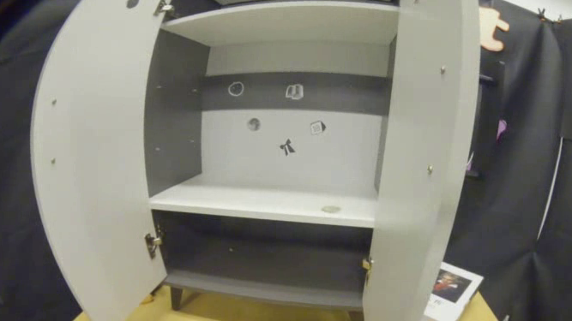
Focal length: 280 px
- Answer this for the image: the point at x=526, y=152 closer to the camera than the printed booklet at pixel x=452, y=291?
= no
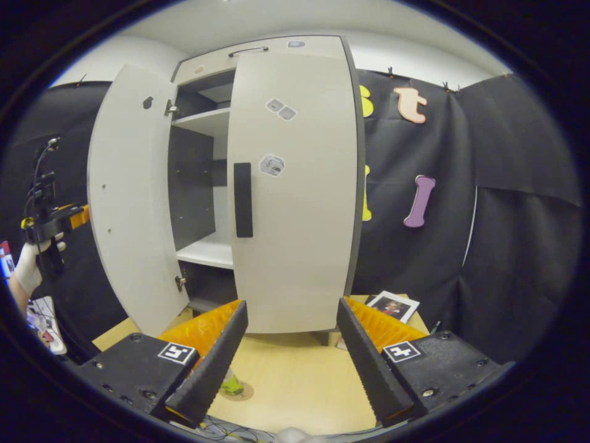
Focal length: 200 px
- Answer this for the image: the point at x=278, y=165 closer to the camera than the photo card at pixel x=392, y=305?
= yes
